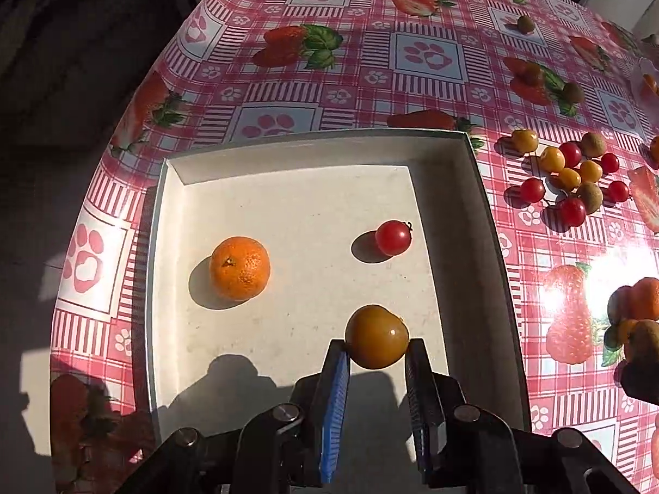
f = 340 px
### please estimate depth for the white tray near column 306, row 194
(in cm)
22.5 cm.

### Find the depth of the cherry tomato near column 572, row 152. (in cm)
24.6 cm.

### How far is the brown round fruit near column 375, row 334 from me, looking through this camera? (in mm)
112 mm.

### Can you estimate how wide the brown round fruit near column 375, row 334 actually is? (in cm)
2.2 cm.

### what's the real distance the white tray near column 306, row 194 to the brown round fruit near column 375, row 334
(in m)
0.142 m.

